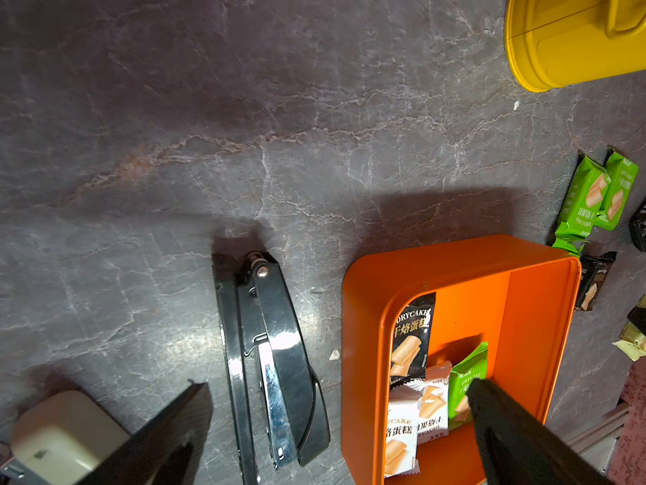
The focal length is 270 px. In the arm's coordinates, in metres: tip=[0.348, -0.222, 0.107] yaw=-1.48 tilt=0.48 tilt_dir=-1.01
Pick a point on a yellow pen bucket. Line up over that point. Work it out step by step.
Yellow pen bucket: at (571, 41)
Where the gripper would land: (290, 305)
Gap right in the picture ≈ 0.183 m
Gap up in the picture ≈ 0.142 m
Picture right, in the arm's axes = (cos(yaw), sin(yaw)) = (cos(-1.48), sin(-1.48)) = (0.091, -0.996)
Picture up, in the arm's axes = (-sin(yaw), cos(yaw)) = (0.996, 0.091)
Move = gap right * picture right + gap up * picture up = 0.183 * (0.091, -0.996) + 0.142 * (0.996, 0.091) = (0.158, -0.169) m
Goal = tip + move = (0.348, -0.222) + (0.158, -0.169) = (0.506, -0.391) m
Length of the move = sqrt(0.158^2 + (-0.169)^2) = 0.231 m
Already lined up (within 0.02 m)? 0.231 >= 0.02, so no
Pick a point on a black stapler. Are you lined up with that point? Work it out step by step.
Black stapler: at (259, 322)
Where the gripper would land: (290, 305)
Gap right in the picture ≈ -0.019 m
Gap up in the picture ≈ -0.006 m
Picture right, in the arm's axes = (cos(yaw), sin(yaw)) = (cos(-1.48), sin(-1.48)) = (0.091, -0.996)
Picture up, in the arm's axes = (-sin(yaw), cos(yaw)) = (0.996, 0.091)
Move = gap right * picture right + gap up * picture up = -0.019 * (0.091, -0.996) + (-0.006) * (0.996, 0.091) = (-0.008, 0.018) m
Goal = tip + move = (0.348, -0.222) + (-0.008, 0.018) = (0.340, -0.204) m
Length of the move = sqrt((-0.008)^2 + 0.018^2) = 0.01970 m
Lined up (within 0.02 m)? 0.01970 < 0.02, so yes
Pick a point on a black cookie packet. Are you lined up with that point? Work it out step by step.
Black cookie packet: at (415, 320)
Where the gripper would land: (290, 305)
Gap right in the picture ≈ 0.084 m
Gap up in the picture ≈ -0.026 m
Picture right, in the arm's axes = (cos(yaw), sin(yaw)) = (cos(-1.48), sin(-1.48)) = (0.091, -0.996)
Picture up, in the arm's axes = (-sin(yaw), cos(yaw)) = (0.996, 0.091)
Move = gap right * picture right + gap up * picture up = 0.084 * (0.091, -0.996) + (-0.026) * (0.996, 0.091) = (-0.018, -0.086) m
Goal = tip + move = (0.348, -0.222) + (-0.018, -0.086) = (0.330, -0.308) m
Length of the move = sqrt((-0.018)^2 + (-0.086)^2) = 0.088 m
Lined up (within 0.02 m)? 0.088 >= 0.02, so no
